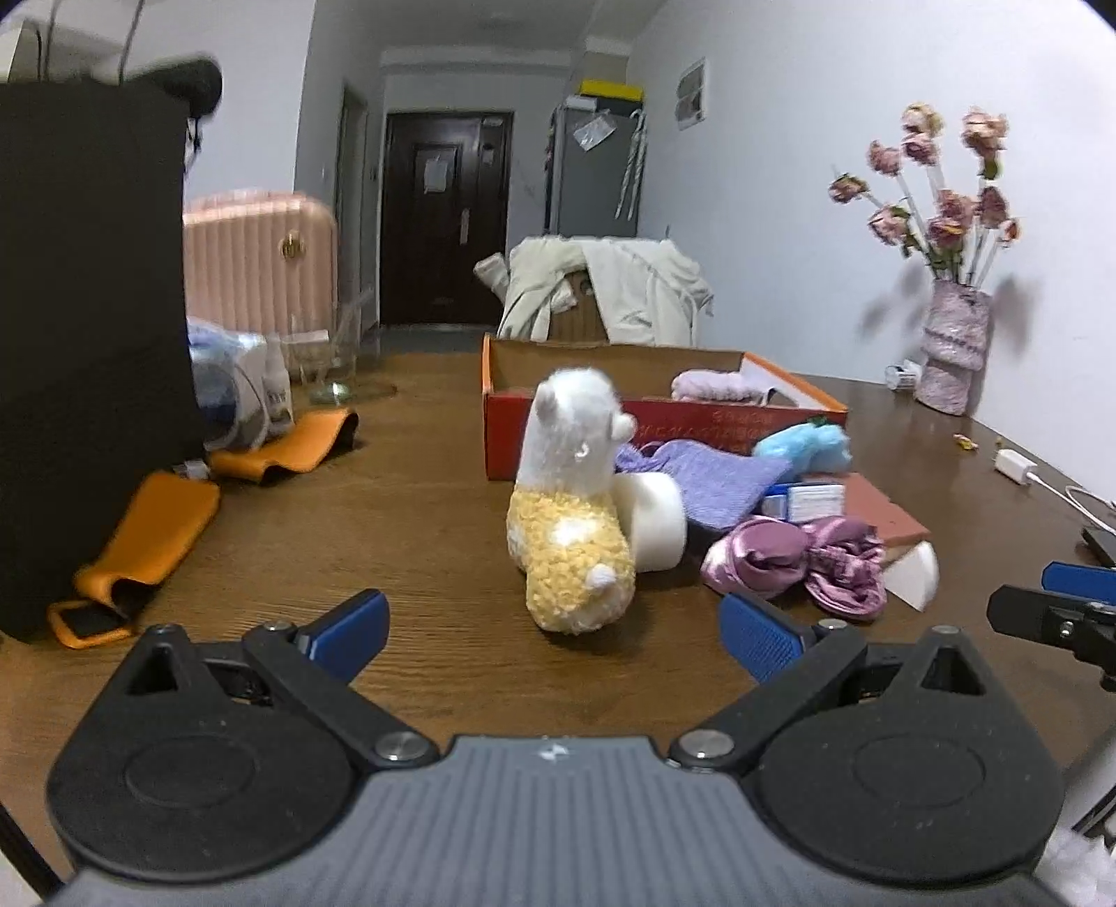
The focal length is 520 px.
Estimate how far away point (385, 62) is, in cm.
338.2
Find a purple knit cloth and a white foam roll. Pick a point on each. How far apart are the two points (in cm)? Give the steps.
Purple knit cloth: pixel (705, 475), depth: about 32.9 cm
White foam roll: pixel (656, 520), depth: about 28.5 cm
Offset in the image plane: about 4.8 cm
Depth offset = 32.9 - 28.5 = 4.4 cm
Distance = sqrt(offset in the image plane^2 + depth offset^2) = sqrt(4.8^2 + 4.4^2) = 6.5 cm
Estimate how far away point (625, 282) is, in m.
1.282
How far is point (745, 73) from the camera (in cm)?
149.6
